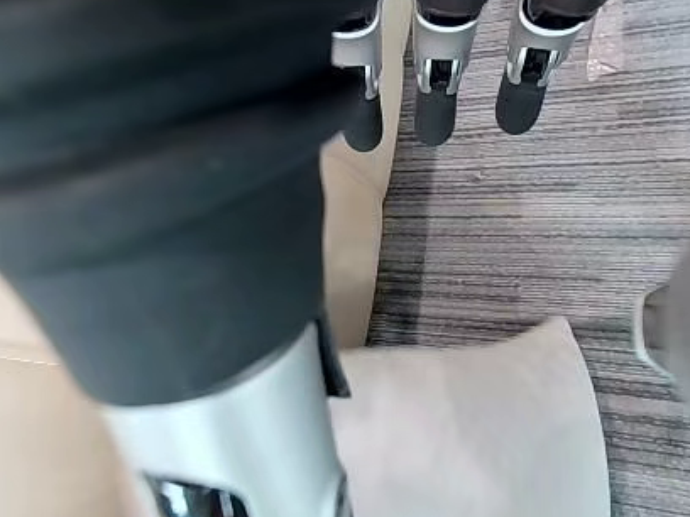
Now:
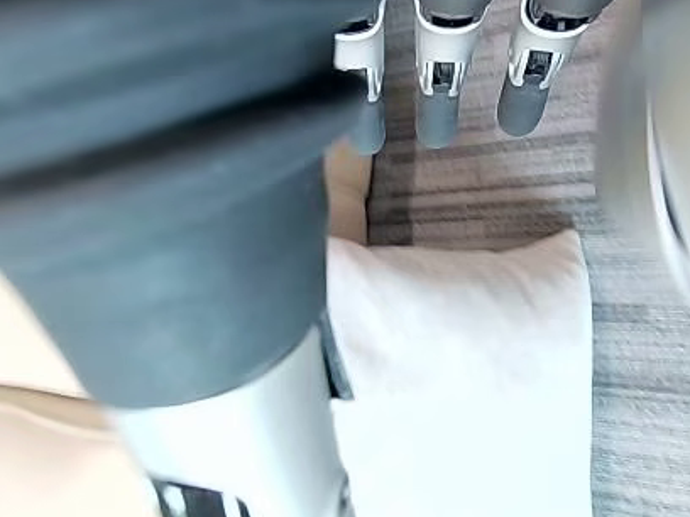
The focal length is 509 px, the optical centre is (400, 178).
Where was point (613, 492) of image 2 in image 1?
out of view
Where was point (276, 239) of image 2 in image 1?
on the gripper
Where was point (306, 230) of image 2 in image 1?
on the gripper
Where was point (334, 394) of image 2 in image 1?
on the gripper
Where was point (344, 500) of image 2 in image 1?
on the gripper
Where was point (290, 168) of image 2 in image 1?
on the gripper
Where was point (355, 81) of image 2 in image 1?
on the gripper
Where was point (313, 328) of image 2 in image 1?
on the gripper
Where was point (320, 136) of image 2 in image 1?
on the gripper
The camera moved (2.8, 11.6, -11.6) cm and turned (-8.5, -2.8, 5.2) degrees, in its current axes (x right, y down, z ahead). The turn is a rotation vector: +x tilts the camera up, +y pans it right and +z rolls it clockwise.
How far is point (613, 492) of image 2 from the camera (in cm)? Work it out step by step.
Match in image 1: out of view, so can't triangulate
Depth by eye ≈ 52.2 cm
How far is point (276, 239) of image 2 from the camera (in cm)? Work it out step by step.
Match in image 1: it moves with the camera, so can't triangulate
Depth by eye ≈ 6.2 cm
